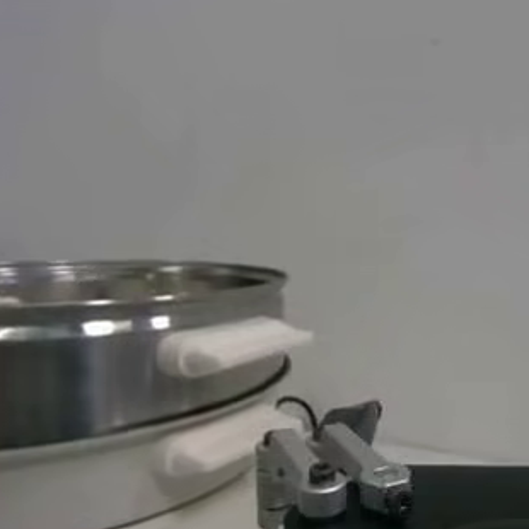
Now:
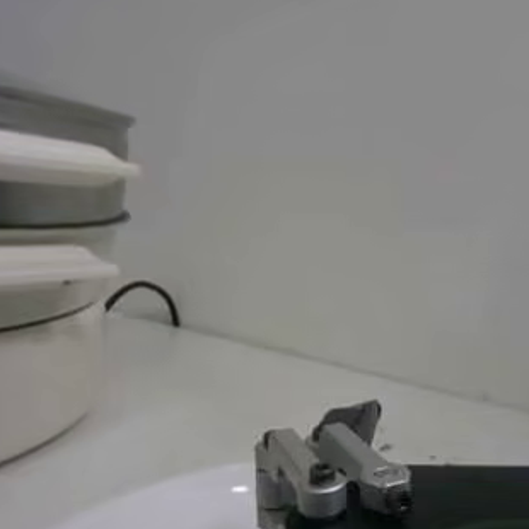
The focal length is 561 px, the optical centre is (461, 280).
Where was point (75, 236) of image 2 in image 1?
[260, 397]
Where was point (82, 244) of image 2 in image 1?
[264, 402]
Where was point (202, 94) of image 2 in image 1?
[317, 220]
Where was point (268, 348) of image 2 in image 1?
[401, 445]
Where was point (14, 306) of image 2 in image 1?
[223, 467]
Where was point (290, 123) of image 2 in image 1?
[399, 236]
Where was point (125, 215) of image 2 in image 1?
[286, 361]
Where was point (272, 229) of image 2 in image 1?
[393, 334]
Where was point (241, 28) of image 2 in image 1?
[346, 157]
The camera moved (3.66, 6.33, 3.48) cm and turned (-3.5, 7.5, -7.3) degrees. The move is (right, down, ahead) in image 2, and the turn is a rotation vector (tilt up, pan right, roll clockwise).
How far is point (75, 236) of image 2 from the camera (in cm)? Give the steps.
Match in image 1: (260, 397)
Lens distortion: small
Corrected for the turn = (260, 397) rotated by (3.5, -7.5, 7.3) degrees = (163, 335)
Parallax in y = 335 − 236 = 99 px
Pixels from centre = 335 − 280 = 55 px
Depth = (focal length × move down − pixels from centre × move ahead) / parallax = (561 × 6.33 − 55 × 3.48) / 99 = (3551.13 − 191.4) / 99 = 3359.73 / 99 = 33.9 cm
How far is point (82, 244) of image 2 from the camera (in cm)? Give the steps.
Match in image 1: (264, 402)
Lens distortion: small
Corrected for the turn = (264, 402) rotated by (3.5, -7.5, 7.3) degrees = (167, 341)
Parallax in y = 341 − 244 = 97 px
Pixels from centre = 341 − 280 = 61 px
Depth = (focal length × move down − pixels from centre × move ahead) / parallax = (561 × 6.33 − 61 × 3.48) / 97 = (3551.13 − 212.28) / 97 = 3338.85 / 97 = 34.4 cm
